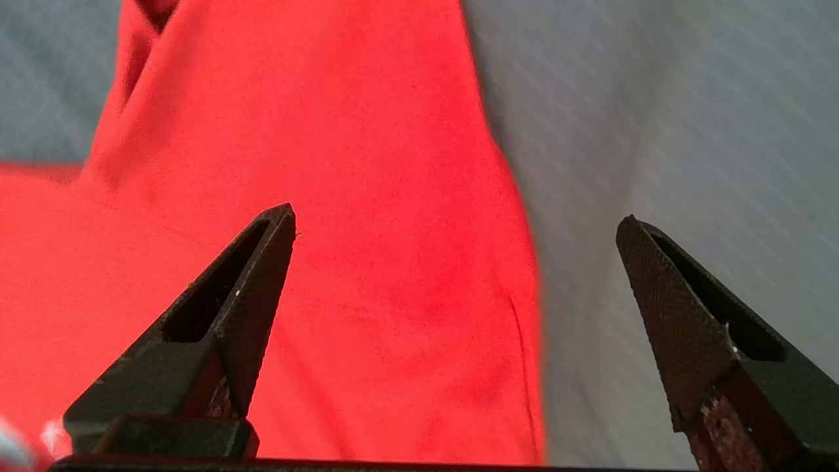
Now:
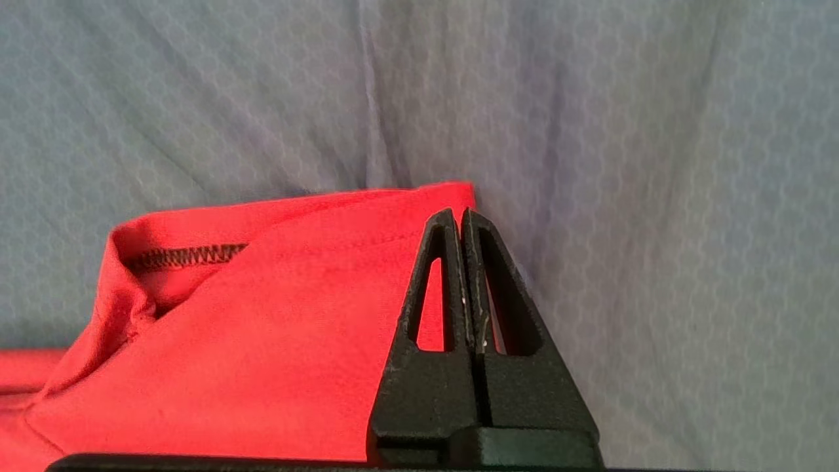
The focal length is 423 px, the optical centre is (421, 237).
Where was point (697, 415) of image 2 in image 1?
[626, 454]
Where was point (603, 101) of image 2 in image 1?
[535, 198]
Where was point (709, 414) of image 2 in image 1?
[636, 454]
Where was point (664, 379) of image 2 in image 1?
[598, 425]
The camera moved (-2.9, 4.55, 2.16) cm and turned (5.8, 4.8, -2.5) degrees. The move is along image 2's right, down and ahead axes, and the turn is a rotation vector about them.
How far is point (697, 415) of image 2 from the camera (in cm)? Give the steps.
Match in image 1: (626, 454)
Lens distortion: small
With the camera's turn undone = (626, 454) rotated by (-5.8, -4.8, 2.5) degrees = (584, 510)
Shift in x = 584 - 697 = -113 px
Pixels from centre = 584 - 421 = 163 px
Depth = (focal length * move right - pixels from centre * move ahead) / shift = (423 * (-2.9) - 163 * 2.16) / (-113) = (-1226.7 - 352.08) / (-113) = -1578.78 / (-113) = 14.0 cm
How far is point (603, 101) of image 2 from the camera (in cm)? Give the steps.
Match in image 1: (535, 198)
Lens distortion: small
With the camera's turn undone = (535, 198) rotated by (-5.8, -4.8, 2.5) degrees = (498, 245)
Shift in y = 245 - 101 = 144 px
Pixels from centre = 245 - 237 = 8 px
Depth = (focal length * move down - pixels from centre * move ahead) / shift = (423 * 4.55 - 8 * 2.16) / 144 = (1924.65 - 17.28) / 144 = 1907.37 / 144 = 13.2 cm
